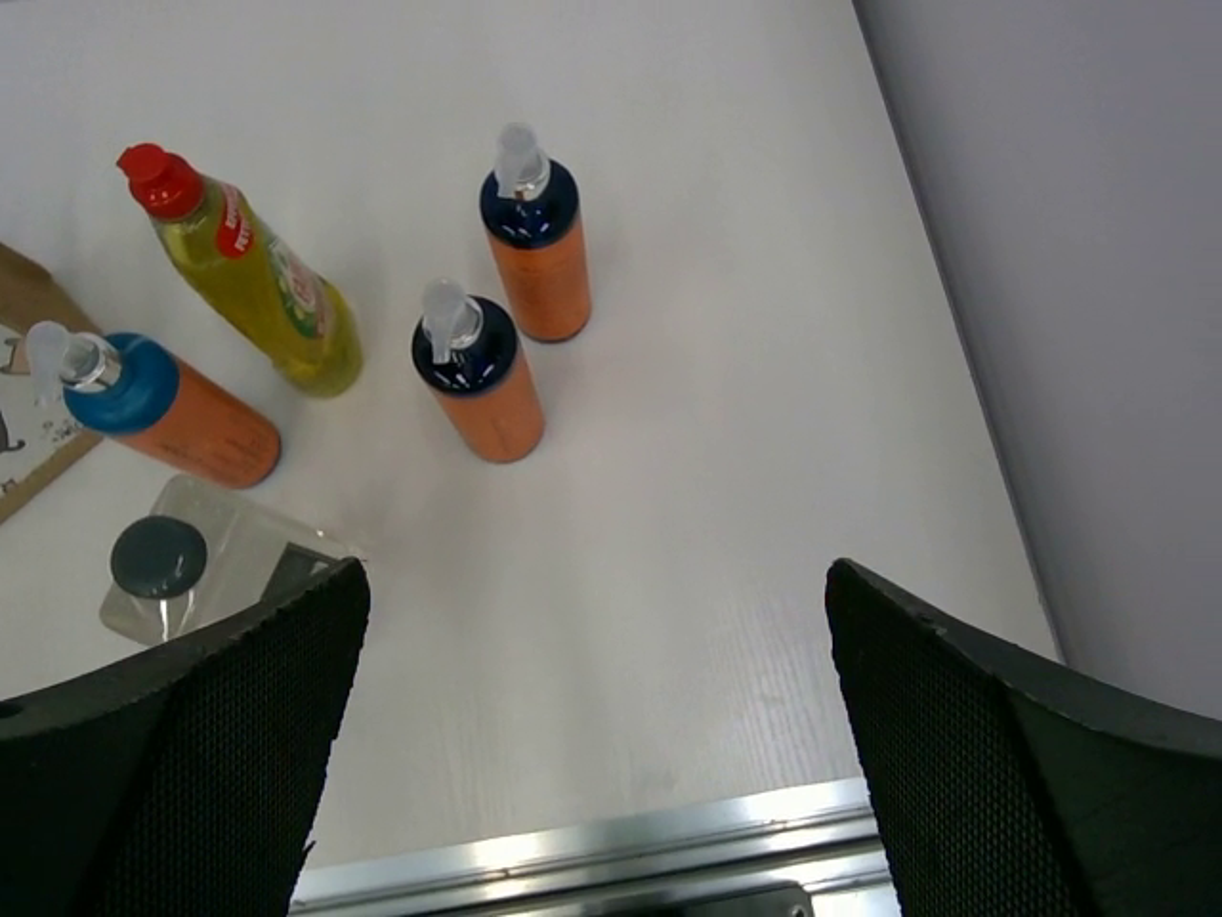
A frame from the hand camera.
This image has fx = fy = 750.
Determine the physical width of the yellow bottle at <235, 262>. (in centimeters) 5.2 cm.
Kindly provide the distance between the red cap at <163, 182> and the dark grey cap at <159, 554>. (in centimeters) 17.0 cm.
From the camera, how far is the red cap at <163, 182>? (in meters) 0.339 m.
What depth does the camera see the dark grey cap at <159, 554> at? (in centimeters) 31.4 cm.
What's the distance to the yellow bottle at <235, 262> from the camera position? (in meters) 0.380 m.
